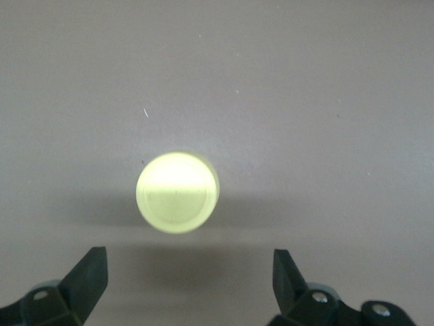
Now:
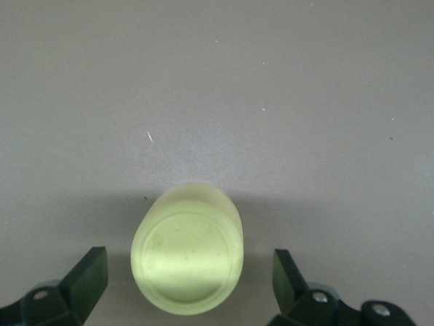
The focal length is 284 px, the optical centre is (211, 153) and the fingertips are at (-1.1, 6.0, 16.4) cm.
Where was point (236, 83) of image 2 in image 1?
[215, 70]
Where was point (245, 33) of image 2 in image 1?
[223, 29]
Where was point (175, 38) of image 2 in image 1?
[165, 32]
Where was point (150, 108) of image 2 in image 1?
[145, 90]
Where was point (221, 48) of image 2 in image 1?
[203, 41]
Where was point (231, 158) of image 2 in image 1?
[212, 130]
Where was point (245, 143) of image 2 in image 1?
[222, 118]
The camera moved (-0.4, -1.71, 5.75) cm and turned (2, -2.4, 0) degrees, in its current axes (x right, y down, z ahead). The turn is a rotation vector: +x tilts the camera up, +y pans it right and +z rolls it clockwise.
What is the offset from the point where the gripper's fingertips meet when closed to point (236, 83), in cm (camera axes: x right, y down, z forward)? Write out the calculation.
Match in image 1: (215, 70)
Lens distortion: small
Without the rotation = (215, 70) rotated by (-2, 2.4, 0) degrees = (227, 81)
Parallax in x = 227 - 236 = -9 px, too small to triangulate
Estimated depth: about 23.4 cm
Right of the camera = (x - centre x) * depth / focal length = (236 - 211) * 23.4 / 284 = 2.1 cm
Down from the camera = (y - centre y) * depth / focal length = (83 - 153) * 23.4 / 284 = -5.8 cm
Offset = (right, down, depth) - fingertips = (2.1, -5.8, 23.4) - (-1.1, 6.0, 16.4) = (3.2, -11.8, 7.0) cm
Is that point where the fingertips would close? no
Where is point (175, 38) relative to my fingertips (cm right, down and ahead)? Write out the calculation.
Match in image 1: (165, 32)
Lens distortion: small
Without the rotation = (165, 32) rotated by (-2, 2.4, 0) degrees = (178, 44)
Parallax in y = 44 - 38 = 6 px, too small to triangulate
Estimated depth: about 23.7 cm
Right of the camera = (x - centre x) * depth / focal length = (175 - 211) * 23.7 / 284 = -3.0 cm
Down from the camera = (y - centre y) * depth / focal length = (38 - 153) * 23.7 / 284 = -9.6 cm
Offset = (right, down, depth) - fingertips = (-3.0, -9.6, 23.7) - (-1.1, 6.0, 16.4) = (-1.9, -15.6, 7.3) cm
Is that point where the fingertips would close? no
